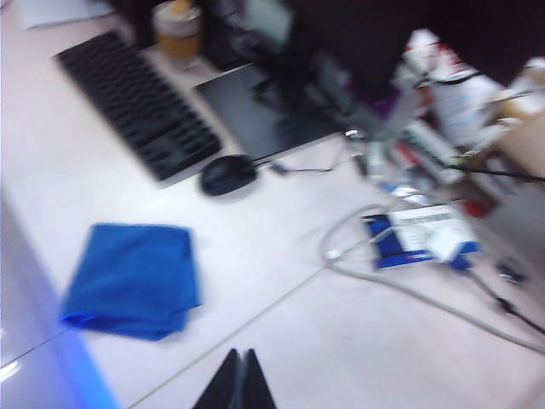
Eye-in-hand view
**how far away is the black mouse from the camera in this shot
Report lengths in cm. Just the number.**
65.4

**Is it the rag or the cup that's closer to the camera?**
rag

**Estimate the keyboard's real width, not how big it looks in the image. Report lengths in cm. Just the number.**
13.7

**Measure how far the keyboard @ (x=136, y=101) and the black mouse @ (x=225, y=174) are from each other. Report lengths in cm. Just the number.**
22.4

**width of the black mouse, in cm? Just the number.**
6.2

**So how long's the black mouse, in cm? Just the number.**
10.4

